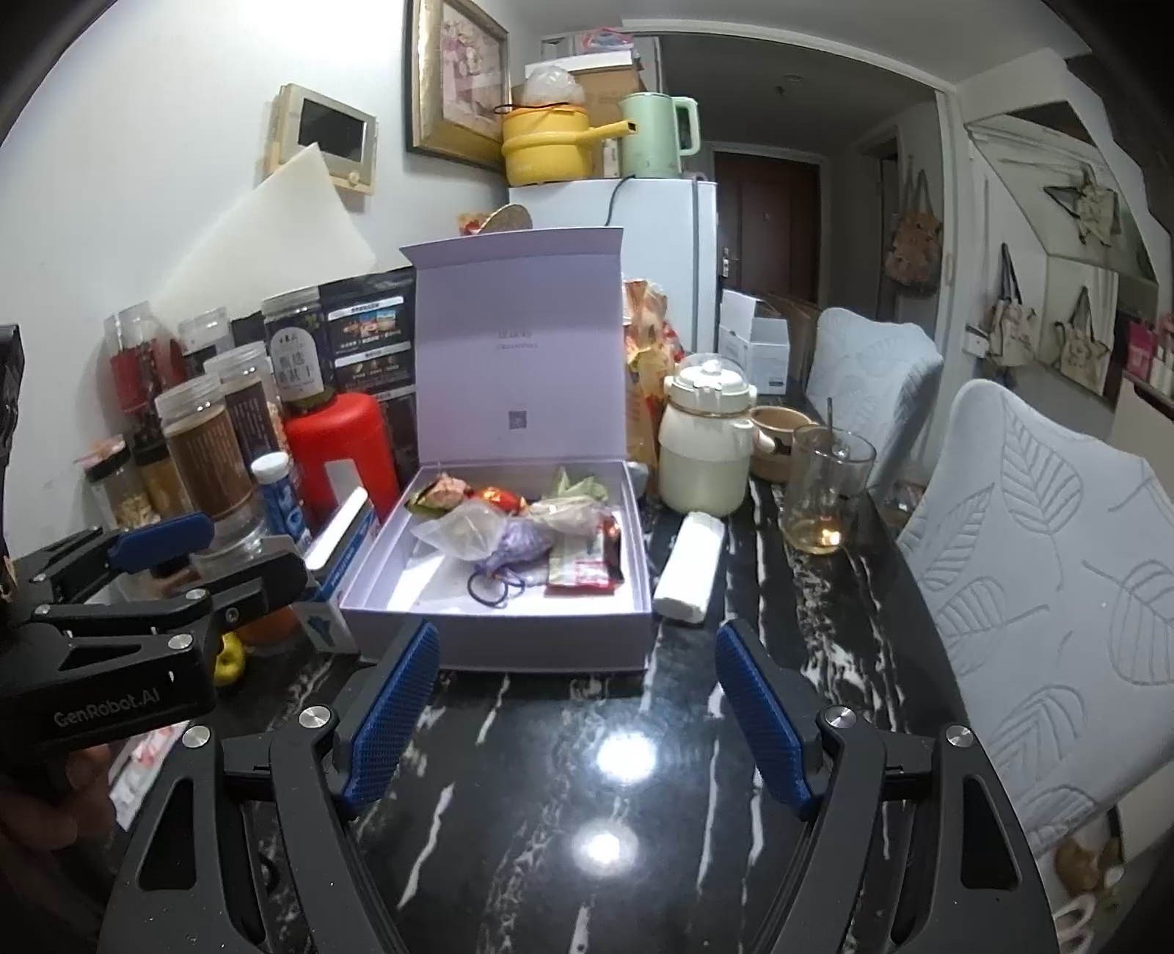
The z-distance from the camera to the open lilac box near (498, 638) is 29.2 centimeters.
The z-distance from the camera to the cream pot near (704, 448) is 41.6 centimeters.
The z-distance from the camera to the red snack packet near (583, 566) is 39.1 centimeters.
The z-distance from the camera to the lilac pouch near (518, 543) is 39.2 centimeters.
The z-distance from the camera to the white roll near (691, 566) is 37.7 centimeters.
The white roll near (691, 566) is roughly 4.3 centimeters across.
